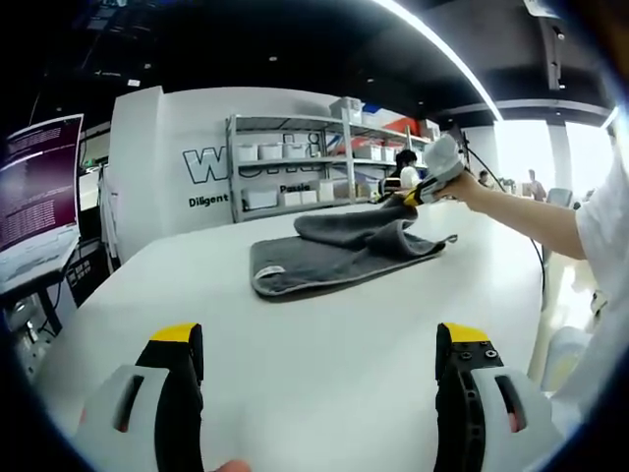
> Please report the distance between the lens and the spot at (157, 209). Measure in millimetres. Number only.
2002
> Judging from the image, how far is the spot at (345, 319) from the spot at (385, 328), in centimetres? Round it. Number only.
5
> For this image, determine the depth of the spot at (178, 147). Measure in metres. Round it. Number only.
2.04
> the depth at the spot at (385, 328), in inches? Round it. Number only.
7
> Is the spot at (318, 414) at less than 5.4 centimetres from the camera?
no
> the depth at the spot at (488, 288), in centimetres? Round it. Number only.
20
